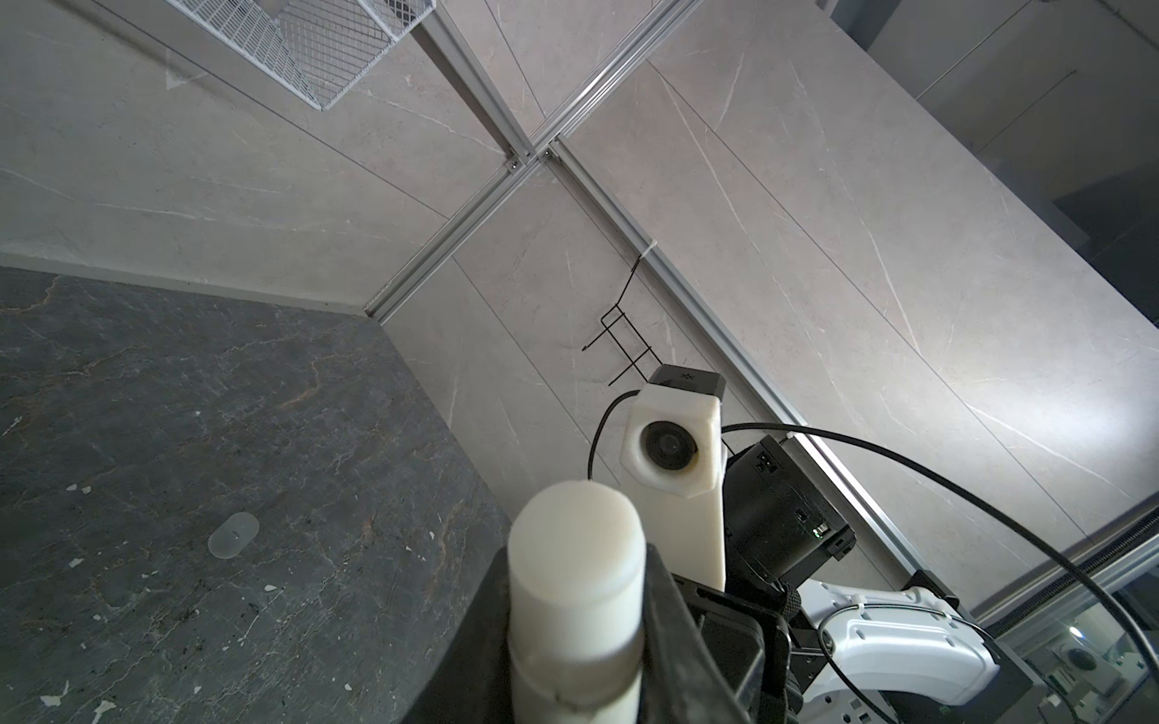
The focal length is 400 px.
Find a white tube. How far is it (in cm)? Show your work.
Pixel: (577, 534)
Edges: (511, 602), (641, 602)
Span in the image = 641 - 511 = 130 px
Actual span ~ 2.0 cm
Depth = focal length * actual span / span in the image = 400 * 2.0 / 130 = 6.2 cm
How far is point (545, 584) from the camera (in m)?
0.060
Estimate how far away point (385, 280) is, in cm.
78.4
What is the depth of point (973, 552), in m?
0.605
